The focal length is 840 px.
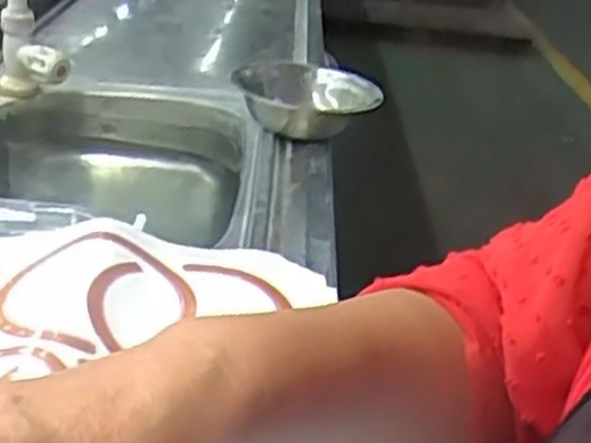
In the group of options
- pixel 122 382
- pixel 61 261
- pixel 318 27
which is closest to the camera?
pixel 122 382

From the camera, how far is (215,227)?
2.973ft

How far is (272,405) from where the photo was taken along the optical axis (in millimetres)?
261

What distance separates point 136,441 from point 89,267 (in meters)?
0.426

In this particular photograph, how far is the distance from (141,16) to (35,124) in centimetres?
94.8

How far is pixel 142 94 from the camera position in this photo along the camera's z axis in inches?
42.67

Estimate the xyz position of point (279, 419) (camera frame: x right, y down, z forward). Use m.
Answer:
(-0.005, 0.062, 0.262)

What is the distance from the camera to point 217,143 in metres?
1.028

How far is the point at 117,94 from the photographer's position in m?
1.051

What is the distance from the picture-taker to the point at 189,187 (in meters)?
0.910

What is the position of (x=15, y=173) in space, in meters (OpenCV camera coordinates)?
(-0.318, -0.055, 0.954)

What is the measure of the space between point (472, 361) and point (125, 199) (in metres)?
0.606

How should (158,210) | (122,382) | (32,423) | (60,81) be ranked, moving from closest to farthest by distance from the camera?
(32,423) → (122,382) → (158,210) → (60,81)

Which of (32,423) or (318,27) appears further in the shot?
(318,27)

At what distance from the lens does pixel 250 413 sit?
0.255 meters

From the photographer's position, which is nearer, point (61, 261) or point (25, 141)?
point (61, 261)

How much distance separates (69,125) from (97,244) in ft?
1.430

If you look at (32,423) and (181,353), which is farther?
(181,353)

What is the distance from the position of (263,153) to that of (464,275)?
0.485 meters

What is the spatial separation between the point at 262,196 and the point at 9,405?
53.2 cm

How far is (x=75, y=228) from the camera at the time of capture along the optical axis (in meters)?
0.671

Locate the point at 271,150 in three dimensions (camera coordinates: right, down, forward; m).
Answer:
(-0.024, -0.072, 0.856)

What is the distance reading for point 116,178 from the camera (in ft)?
2.997
